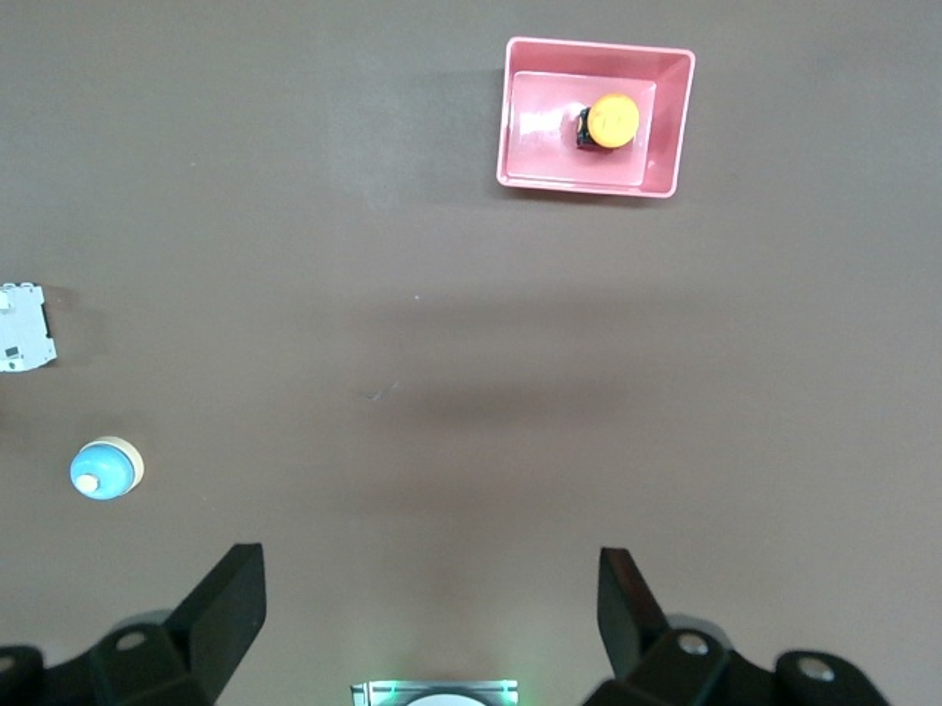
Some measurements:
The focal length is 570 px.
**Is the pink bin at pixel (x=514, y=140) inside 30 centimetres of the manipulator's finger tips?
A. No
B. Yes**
A. No

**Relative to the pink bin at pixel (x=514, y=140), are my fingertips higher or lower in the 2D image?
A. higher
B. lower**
B. lower

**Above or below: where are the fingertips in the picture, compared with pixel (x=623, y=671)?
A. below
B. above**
B. above

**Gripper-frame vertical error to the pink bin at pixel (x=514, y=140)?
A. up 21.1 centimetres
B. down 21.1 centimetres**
A. up 21.1 centimetres

